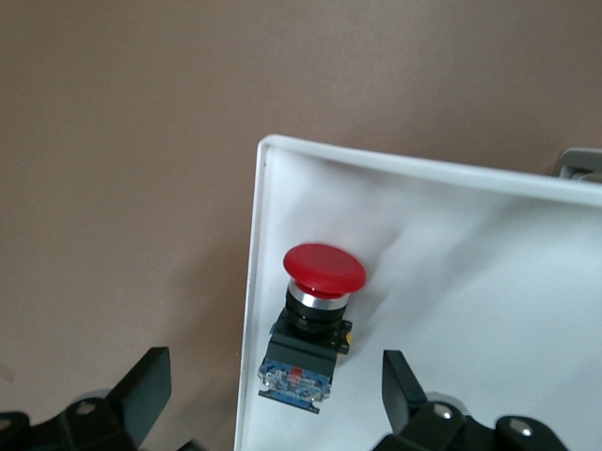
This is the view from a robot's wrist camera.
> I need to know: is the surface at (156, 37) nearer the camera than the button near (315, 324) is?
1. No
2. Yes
1
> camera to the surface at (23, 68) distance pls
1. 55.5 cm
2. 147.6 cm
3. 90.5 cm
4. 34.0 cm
4
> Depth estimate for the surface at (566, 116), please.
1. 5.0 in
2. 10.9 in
2
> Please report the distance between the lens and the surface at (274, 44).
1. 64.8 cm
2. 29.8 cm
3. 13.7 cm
2
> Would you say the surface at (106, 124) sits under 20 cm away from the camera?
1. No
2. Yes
1
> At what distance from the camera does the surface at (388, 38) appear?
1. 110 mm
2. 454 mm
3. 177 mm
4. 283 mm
4
